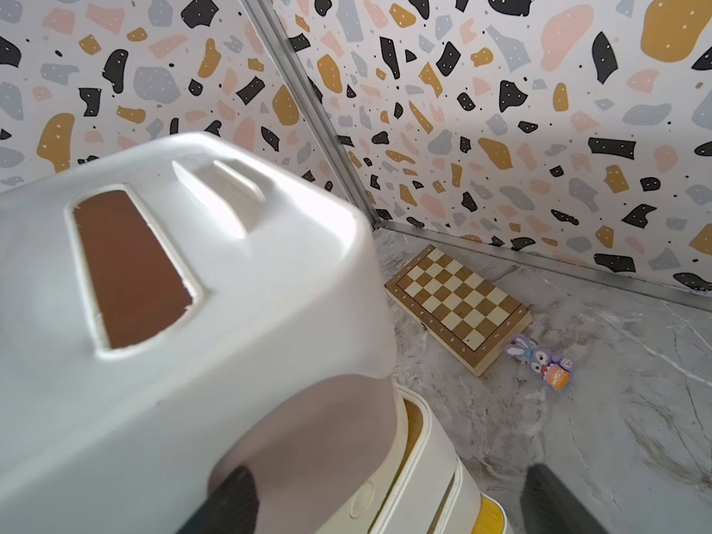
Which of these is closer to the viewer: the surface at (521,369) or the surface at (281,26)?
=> surface at (521,369)
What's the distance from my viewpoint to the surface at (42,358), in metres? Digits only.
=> 0.120
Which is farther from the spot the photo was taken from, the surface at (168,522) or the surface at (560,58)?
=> surface at (560,58)
